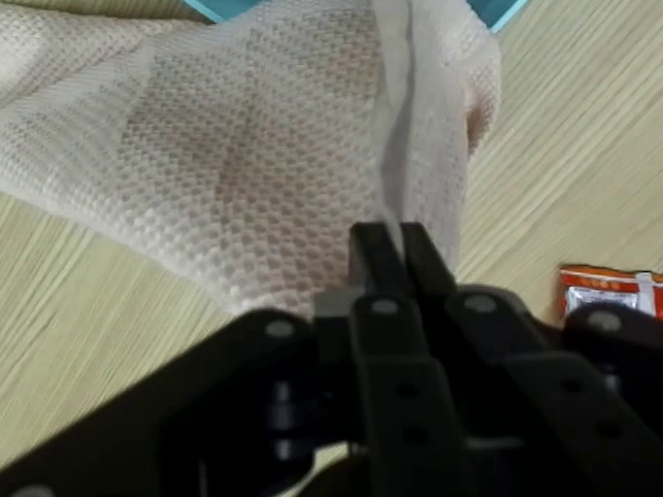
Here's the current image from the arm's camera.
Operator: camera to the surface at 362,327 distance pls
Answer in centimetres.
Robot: About 11.9 centimetres.
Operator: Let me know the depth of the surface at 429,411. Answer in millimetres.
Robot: Estimated at 93 millimetres.
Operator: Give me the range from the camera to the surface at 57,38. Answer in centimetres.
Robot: 35.1 centimetres.
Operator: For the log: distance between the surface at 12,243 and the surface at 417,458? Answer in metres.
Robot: ~0.418 metres
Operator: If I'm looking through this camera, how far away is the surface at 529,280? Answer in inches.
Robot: It's 19.3 inches away.
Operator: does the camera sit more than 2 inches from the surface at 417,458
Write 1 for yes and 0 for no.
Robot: 1
